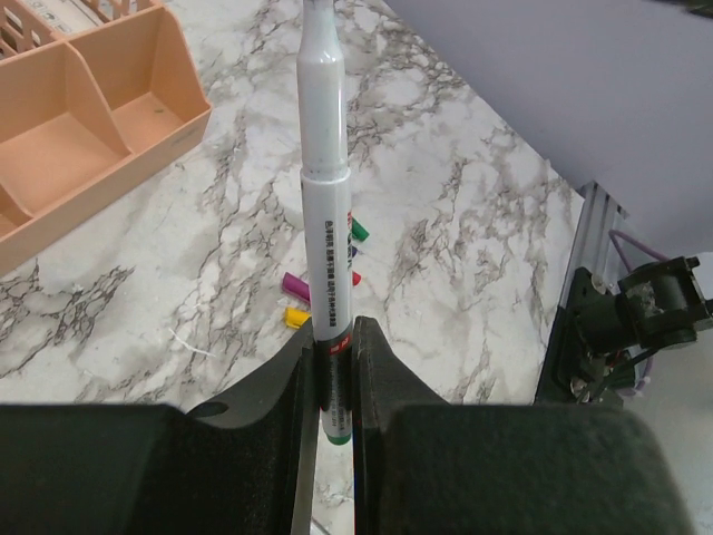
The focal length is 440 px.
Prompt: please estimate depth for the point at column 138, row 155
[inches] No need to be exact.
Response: 12 in or so.

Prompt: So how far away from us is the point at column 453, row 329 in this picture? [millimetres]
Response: I'd say 450 mm.

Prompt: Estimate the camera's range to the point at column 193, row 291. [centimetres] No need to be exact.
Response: 33 cm, roughly.

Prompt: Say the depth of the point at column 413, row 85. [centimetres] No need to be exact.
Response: The camera is 59 cm from the point at column 413, row 85.

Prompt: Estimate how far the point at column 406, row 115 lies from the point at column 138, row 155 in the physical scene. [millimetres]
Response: 348 mm

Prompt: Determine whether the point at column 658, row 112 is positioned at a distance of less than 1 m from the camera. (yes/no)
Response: Yes

